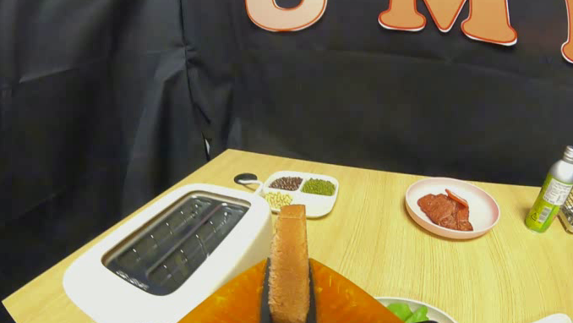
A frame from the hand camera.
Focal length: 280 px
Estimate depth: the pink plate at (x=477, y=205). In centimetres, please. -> 49.2
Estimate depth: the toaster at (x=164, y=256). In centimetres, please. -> 20.4
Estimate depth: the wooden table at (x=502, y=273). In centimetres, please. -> 31.0
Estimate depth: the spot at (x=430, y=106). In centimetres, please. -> 66.0
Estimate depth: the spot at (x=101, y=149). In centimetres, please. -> 73.7
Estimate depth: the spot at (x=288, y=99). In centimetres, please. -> 87.4
